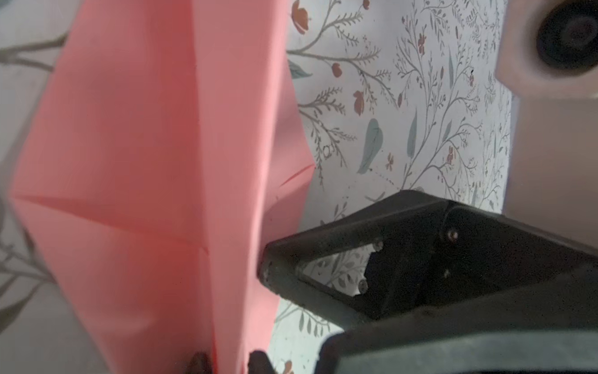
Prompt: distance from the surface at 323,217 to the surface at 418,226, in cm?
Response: About 3.8 cm apart.

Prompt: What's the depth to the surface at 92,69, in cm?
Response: It's 6.3 cm away.

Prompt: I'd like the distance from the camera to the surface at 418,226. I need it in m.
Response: About 0.132 m from the camera.

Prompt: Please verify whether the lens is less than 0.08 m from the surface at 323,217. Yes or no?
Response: no

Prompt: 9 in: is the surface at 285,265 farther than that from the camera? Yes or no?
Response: no

